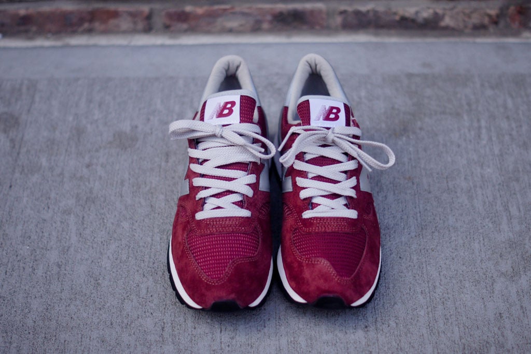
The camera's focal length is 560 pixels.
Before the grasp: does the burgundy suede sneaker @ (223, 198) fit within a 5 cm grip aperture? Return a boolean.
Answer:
False
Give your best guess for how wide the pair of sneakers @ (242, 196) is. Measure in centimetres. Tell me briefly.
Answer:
The real width of the pair of sneakers @ (242, 196) is roughly 20.4 cm.
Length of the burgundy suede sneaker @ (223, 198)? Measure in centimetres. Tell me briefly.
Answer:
The physical length of the burgundy suede sneaker @ (223, 198) comes to roughly 27.0 cm.
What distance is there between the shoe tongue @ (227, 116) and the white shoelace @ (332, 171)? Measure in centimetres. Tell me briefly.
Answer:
The distance from the shoe tongue @ (227, 116) to the white shoelace @ (332, 171) is 12.8 cm.
